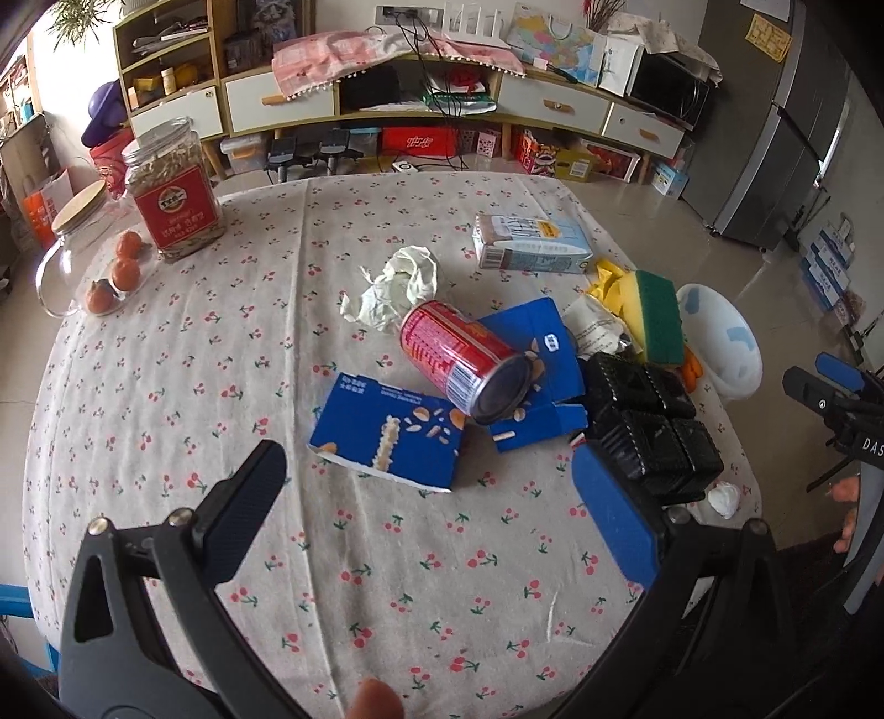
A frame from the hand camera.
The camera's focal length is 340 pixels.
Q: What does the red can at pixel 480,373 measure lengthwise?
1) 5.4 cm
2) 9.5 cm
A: 2
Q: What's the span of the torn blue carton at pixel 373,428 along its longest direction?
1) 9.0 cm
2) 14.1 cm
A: 1
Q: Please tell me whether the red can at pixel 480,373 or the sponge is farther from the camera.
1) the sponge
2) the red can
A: 1
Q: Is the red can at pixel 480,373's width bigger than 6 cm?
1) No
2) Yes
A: 1
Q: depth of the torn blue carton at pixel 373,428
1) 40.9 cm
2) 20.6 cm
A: 2
